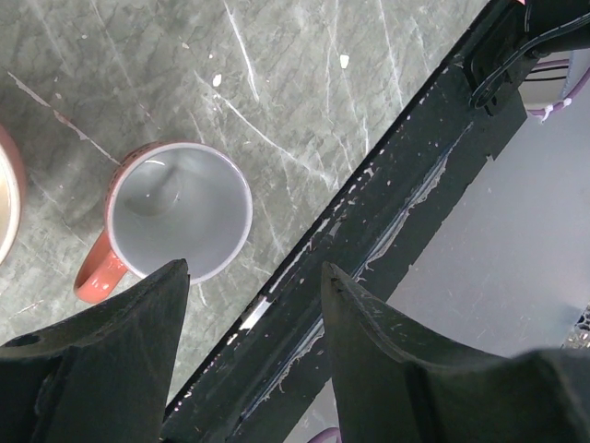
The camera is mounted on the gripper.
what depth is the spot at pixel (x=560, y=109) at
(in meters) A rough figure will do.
roughly 0.48 m
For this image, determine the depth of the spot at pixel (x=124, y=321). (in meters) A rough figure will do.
roughly 0.08 m
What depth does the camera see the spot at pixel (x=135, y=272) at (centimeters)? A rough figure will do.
roughly 18 cm
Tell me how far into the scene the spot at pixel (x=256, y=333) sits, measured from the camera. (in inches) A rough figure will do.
roughly 13 in
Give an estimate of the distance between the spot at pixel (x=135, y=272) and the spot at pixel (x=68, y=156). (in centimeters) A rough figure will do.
roughly 10 cm
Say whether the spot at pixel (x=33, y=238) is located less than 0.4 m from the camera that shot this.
yes
